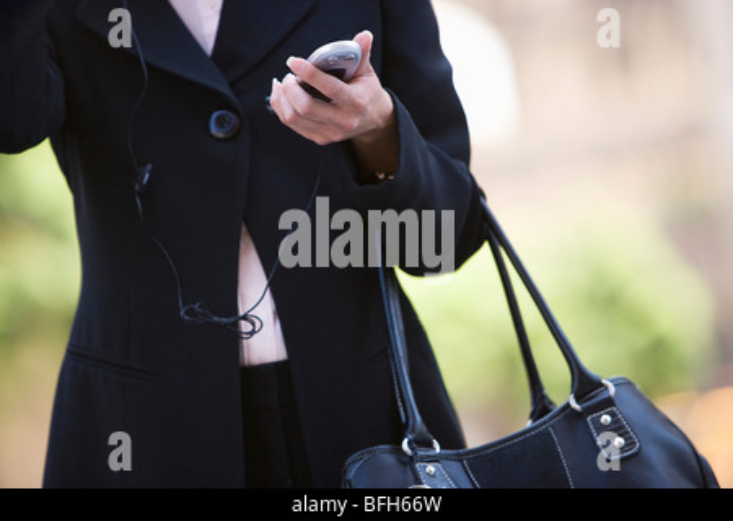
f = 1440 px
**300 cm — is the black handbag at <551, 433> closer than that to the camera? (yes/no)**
Yes.

